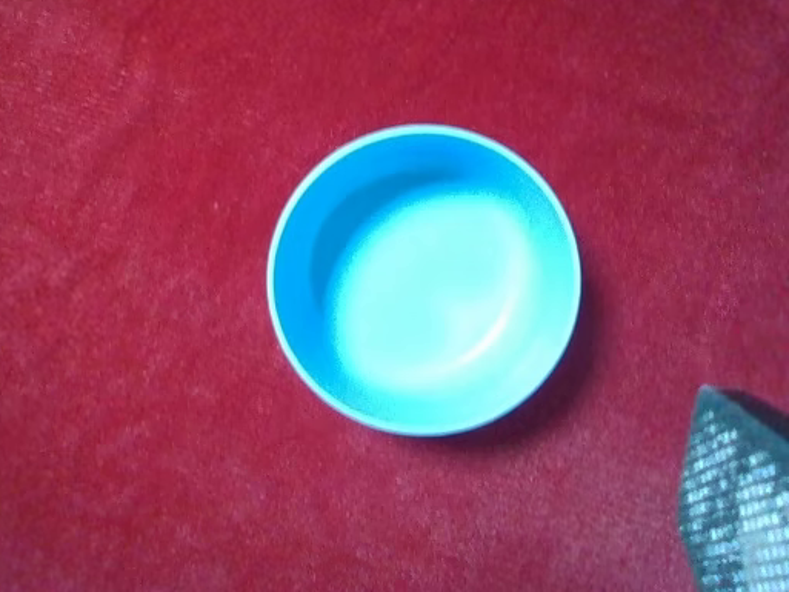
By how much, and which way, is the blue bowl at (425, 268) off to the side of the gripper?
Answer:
right 52 mm
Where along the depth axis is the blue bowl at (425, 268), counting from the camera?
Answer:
392 mm
